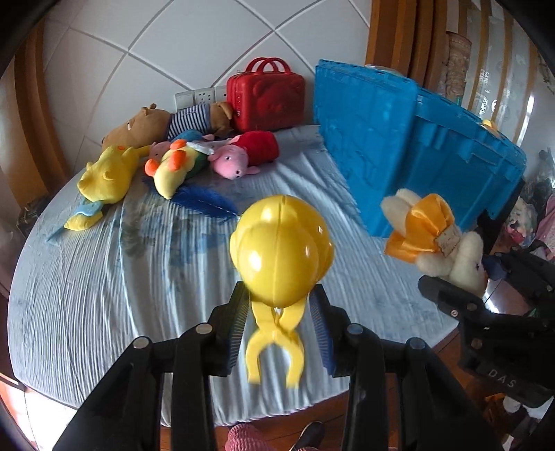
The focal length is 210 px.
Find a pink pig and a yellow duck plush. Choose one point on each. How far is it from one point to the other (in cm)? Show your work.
Pink pig: pixel (230, 160), depth ≈ 48.3 cm
Yellow duck plush: pixel (178, 163), depth ≈ 41.2 cm
Offset in the image plane ≈ 10.6 cm
Depth offset = 48.3 − 41.2 = 7.1 cm
Straight-line distance = √(offset in the image plane² + depth offset²) = √(10.6² + 7.1²) = 12.8 cm
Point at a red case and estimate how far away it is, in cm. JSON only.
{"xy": [266, 101], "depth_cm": 62.1}
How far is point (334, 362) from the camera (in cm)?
6.7
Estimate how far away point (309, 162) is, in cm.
59.5
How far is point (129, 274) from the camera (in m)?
0.32
